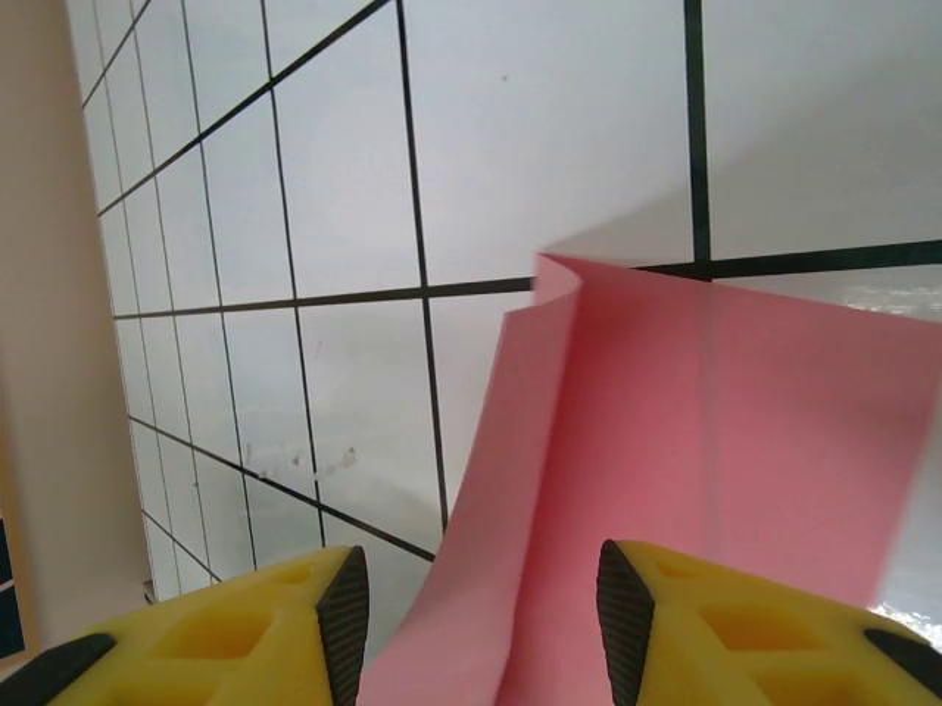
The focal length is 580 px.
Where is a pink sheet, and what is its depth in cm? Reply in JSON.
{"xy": [738, 427], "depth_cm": 12.7}
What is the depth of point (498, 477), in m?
0.18
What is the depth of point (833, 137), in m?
0.11
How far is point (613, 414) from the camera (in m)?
0.15
